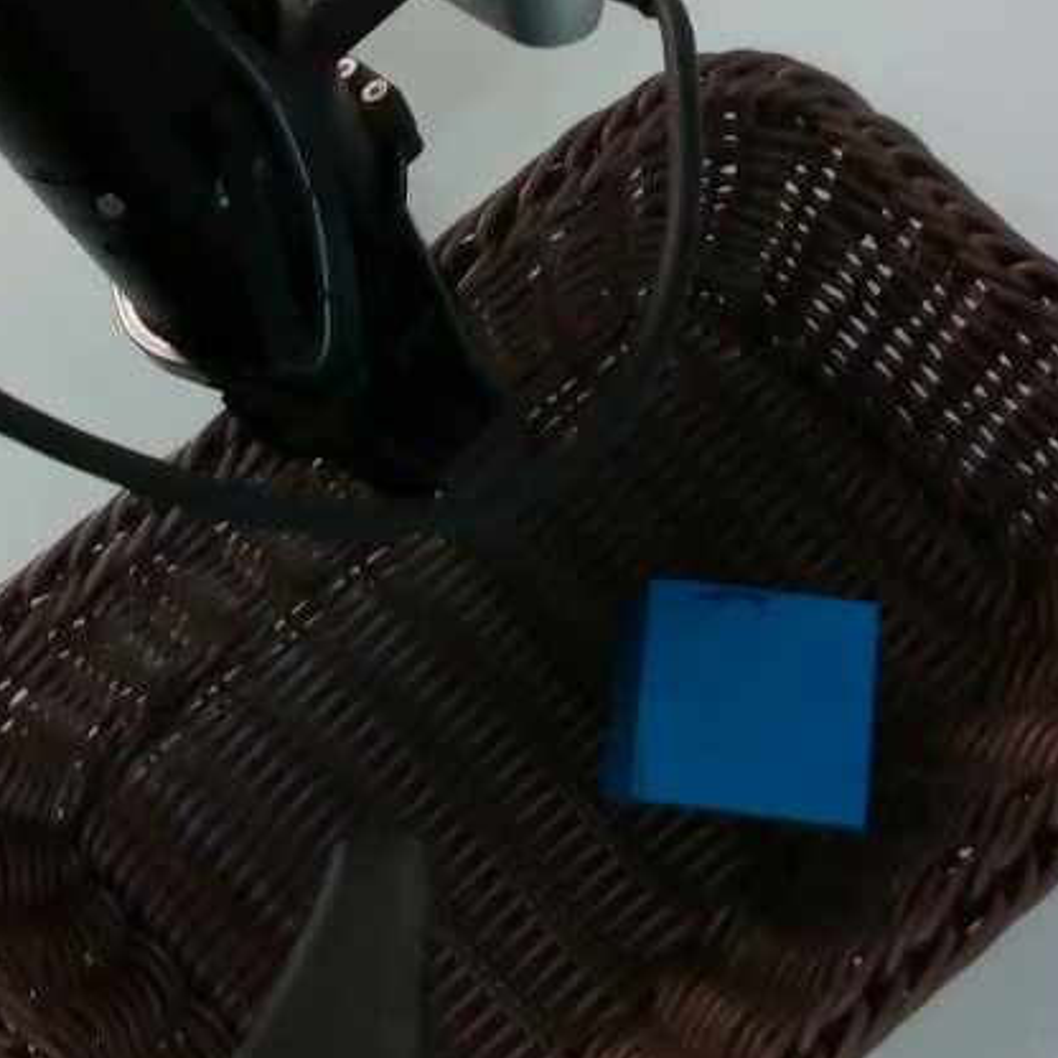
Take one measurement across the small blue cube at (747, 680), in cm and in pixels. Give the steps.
Real span ≈ 4.8 cm
Edges: (733, 812), (758, 592)
Apparent span = sqrt((758 - 733)^2 + (812 - 592)^2) = 221 px
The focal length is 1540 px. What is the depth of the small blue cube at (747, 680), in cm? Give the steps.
Depth = focal length * real span / apparent span = 1540 * 4.8 / 221 = 33.4 cm
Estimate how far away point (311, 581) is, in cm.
40.5
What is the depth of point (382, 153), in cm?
31.1
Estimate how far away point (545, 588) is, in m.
0.406
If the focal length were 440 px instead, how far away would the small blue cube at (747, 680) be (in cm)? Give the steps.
Depth = focal length * real span / apparent span = 440 * 4.8 / 221 = 9.6 cm
